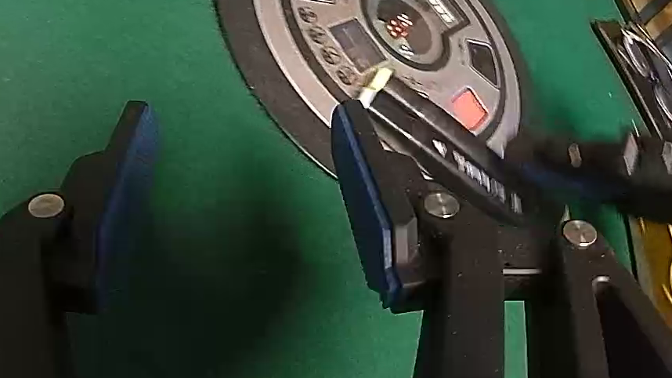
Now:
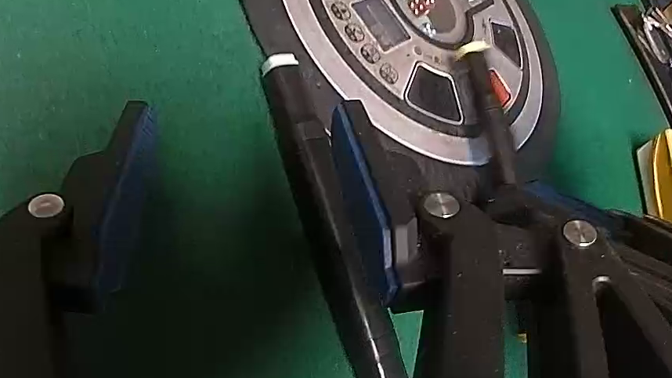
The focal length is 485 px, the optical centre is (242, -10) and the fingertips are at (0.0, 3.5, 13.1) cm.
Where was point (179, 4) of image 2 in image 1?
[159, 26]
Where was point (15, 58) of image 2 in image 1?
out of view
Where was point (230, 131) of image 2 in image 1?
[210, 146]
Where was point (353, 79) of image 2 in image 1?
[329, 99]
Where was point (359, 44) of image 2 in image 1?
[336, 66]
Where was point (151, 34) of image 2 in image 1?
[131, 54]
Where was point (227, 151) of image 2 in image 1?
[208, 165]
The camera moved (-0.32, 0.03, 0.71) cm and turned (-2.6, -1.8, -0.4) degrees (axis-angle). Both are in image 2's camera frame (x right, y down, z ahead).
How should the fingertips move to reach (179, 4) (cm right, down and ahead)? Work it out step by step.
In image 1: (159, 26)
Lens distortion: small
Corrected for the turn = (159, 26) rotated by (2.6, 1.8, 0.4) degrees = (175, 3)
Shift in x = 175 - 179 = -4 px, too small to triangulate
Estimated depth ≈ 19.2 cm
Right of the camera = (x - centre x) * depth / focal length = (179 - 242) * 19.2 / 485 = -2.5 cm
Down from the camera = (y - centre y) * depth / focal length = (4 - (-10)) * 19.2 / 485 = 0.6 cm
From the fingertips = (right, down, depth) - fingertips = (-2.5, 0.6, 19.2) - (0.0, 3.5, 13.1) = (-2.5, -2.9, 6.1) cm
Between the fingers? no
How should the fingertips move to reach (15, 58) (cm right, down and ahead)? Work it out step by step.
In image 1: out of view, so can't triangulate
Estimated depth ≈ 14.9 cm
Right of the camera ≈ -7.6 cm
Down from the camera ≈ 2.3 cm
From the fingertips = (right, down, depth) - fingertips = (-7.6, 2.3, 14.9) - (0.0, 3.5, 13.1) = (-7.6, -1.2, 1.8) cm
Between the fingers? no
